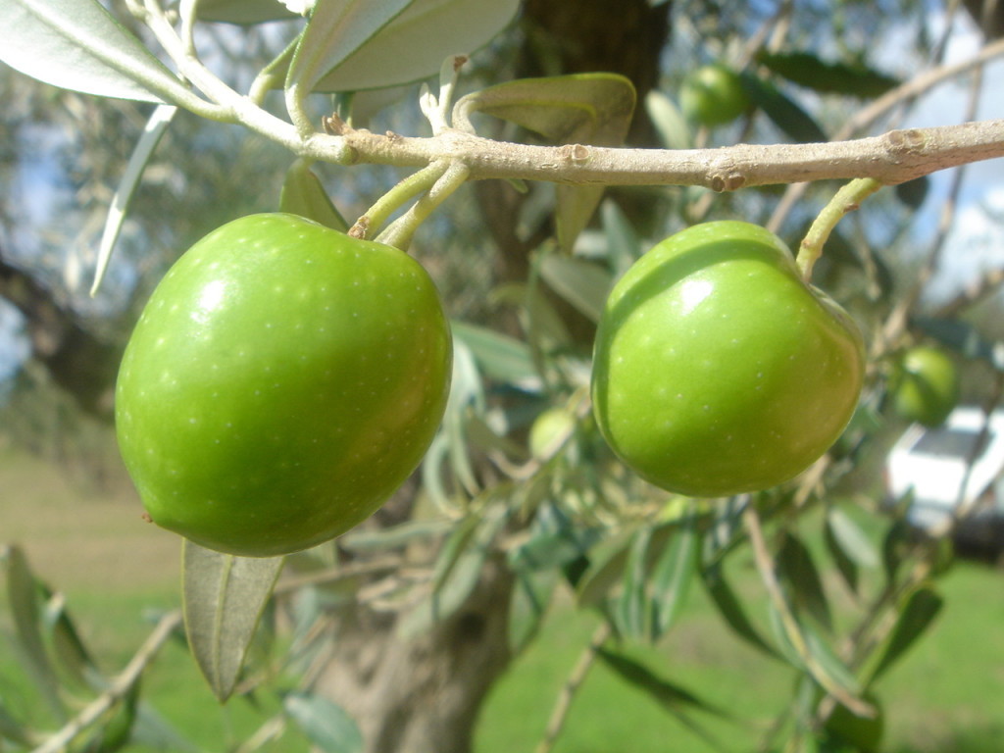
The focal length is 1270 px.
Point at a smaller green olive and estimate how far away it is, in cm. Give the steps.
Position in the image: (723, 365)
Edge pixels: (705, 224), (737, 493)
Apparent size = √((737 - 705)² + (493 - 224)²) = 271 px
Real size ≈ 2.2 cm
Depth = focal length × real size / apparent size = 1270 × 2.2 / 271 = 10.3 cm
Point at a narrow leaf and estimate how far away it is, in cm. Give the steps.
Position in the image: (130, 186)
Edge pixels: (90, 293), (163, 105)
Apparent size = √((163 - 90)² + (293 - 105)²) = 202 px
Real size ≈ 1.9 cm
Depth = focal length × real size / apparent size = 1270 × 1.9 / 202 = 11.9 cm
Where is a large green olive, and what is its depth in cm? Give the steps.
Position in the image: (281, 385)
Edge pixels: (155, 521), (402, 253)
Apparent size = √((402 - 155)² + (521 - 253)²) = 364 px
Real size ≈ 2.8 cm
Depth = focal length × real size / apparent size = 1270 × 2.8 / 364 = 9.8 cm
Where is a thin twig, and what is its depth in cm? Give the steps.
Position in the image: (791, 620)
Edge pixels: (743, 511), (862, 716)
Apparent size = √((862 - 743)² + (716 - 511)²) = 237 px
Real size ≈ 3.3 cm
Depth = focal length × real size / apparent size = 1270 × 3.3 / 237 = 17.7 cm
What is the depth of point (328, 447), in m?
0.10
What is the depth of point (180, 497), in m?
0.10
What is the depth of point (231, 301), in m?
0.10
